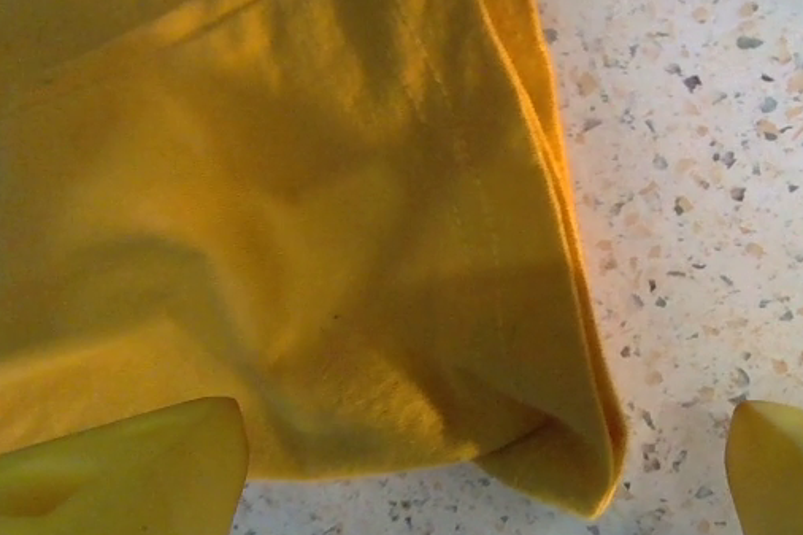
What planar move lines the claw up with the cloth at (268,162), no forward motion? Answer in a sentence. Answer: In the wrist camera view, aligning the jaws with the cloth at (268,162) takes a move of 4.5 centimetres to the left and 2.3 centimetres up.
